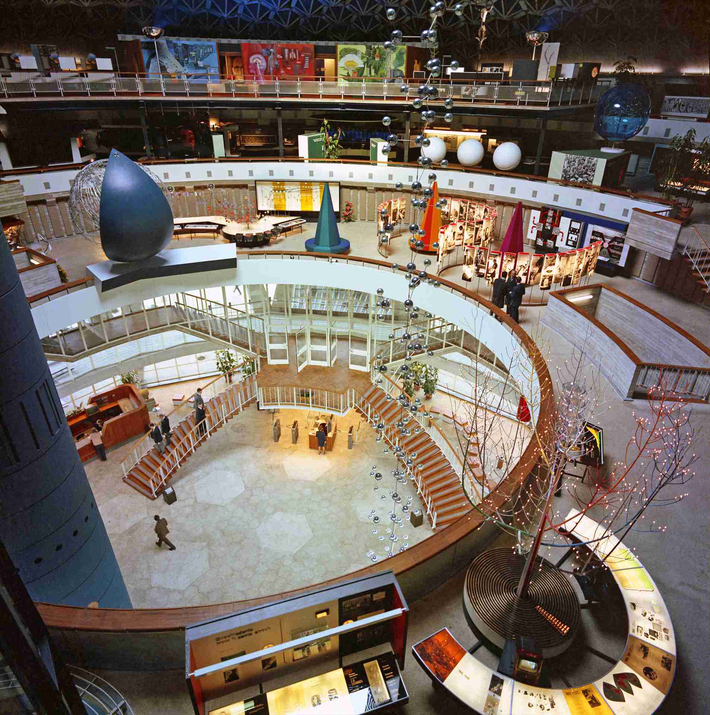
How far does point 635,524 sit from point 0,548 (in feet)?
26.8

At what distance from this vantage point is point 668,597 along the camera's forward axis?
6.84 meters

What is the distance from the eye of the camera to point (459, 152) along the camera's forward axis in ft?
69.2

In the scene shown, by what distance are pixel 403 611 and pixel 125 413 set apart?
48.3 feet

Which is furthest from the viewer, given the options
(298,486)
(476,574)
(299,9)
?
(299,9)

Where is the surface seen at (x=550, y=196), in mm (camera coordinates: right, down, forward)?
(7559, -6229, 19516)

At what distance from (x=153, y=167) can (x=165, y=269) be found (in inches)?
342

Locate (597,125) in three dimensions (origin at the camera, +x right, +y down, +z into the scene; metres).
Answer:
(8.94, -8.57, 18.67)

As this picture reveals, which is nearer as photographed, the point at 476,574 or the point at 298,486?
the point at 476,574

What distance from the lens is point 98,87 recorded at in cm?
2044

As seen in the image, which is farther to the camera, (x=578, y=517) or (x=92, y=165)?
(x=92, y=165)

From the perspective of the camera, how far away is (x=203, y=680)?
15.4ft

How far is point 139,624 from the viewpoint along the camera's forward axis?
5.29 meters

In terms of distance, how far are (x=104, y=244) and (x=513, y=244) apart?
1148 cm

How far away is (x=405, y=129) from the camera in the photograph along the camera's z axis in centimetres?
2662

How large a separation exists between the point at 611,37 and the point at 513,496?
27444mm

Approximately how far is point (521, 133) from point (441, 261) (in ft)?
40.0

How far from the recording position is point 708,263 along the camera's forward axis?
13.8m

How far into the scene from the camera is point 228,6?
88.9 ft

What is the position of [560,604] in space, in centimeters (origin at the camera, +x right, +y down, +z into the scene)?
(251, 302, 618)

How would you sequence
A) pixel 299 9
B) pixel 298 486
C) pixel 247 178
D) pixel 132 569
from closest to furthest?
pixel 132 569 < pixel 298 486 < pixel 247 178 < pixel 299 9

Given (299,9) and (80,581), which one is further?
(299,9)

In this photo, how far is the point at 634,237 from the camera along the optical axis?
15414 millimetres
